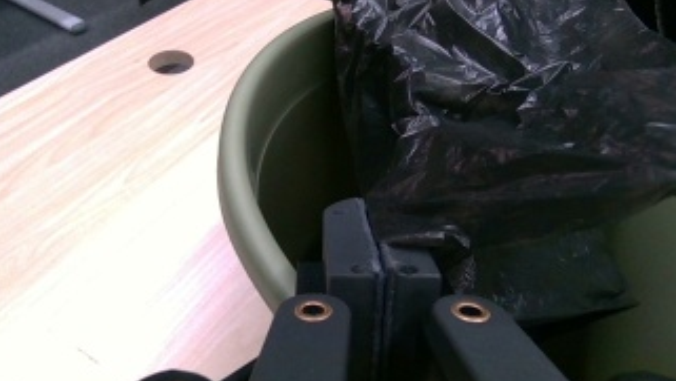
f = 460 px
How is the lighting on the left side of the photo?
It is very bright, with part of the pale surface looking washed out.
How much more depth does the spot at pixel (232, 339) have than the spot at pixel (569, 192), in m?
Roughly 0.213 m
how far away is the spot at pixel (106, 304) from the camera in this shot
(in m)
Roughly 0.309 m
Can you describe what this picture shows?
A dark gripper reaches into a round green bin with a black plastic bag, on a light wood-grain surface with a round hole in it.
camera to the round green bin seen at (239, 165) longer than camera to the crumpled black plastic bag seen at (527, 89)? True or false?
True
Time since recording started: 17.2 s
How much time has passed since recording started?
17.2 seconds
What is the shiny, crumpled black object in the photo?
A plastic bag
